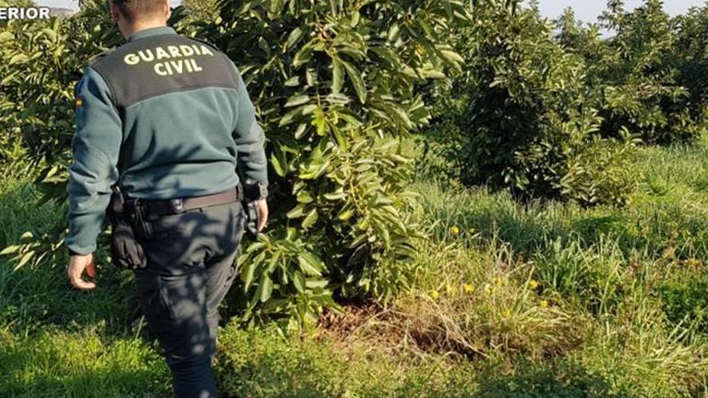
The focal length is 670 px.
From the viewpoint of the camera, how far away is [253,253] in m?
3.41

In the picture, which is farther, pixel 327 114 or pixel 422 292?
pixel 422 292

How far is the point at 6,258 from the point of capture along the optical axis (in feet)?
15.2

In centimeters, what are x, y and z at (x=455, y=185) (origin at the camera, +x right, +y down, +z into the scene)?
(108, -15, 716)

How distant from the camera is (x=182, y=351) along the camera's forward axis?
273 centimetres

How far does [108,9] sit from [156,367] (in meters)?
1.87

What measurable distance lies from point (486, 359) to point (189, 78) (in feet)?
7.19

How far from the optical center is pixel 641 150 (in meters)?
8.87

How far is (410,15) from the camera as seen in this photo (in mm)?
3411

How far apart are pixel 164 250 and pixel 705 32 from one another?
1079cm

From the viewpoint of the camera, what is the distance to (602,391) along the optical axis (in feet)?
10.2

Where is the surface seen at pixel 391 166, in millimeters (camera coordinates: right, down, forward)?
(217, -186, 3844)

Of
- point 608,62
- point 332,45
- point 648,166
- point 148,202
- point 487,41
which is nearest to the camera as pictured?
point 148,202

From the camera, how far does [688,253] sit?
16.0ft

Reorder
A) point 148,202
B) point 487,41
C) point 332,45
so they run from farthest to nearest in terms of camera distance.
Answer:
1. point 487,41
2. point 332,45
3. point 148,202

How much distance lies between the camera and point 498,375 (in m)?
3.37

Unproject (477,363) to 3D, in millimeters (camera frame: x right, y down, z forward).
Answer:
(663, 881, 3610)

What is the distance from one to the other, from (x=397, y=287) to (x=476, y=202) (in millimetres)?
2237

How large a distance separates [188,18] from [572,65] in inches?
172

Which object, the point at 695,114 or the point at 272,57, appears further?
the point at 695,114

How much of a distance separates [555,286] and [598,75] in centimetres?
632

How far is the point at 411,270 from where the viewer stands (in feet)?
13.6

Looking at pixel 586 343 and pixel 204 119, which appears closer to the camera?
pixel 204 119
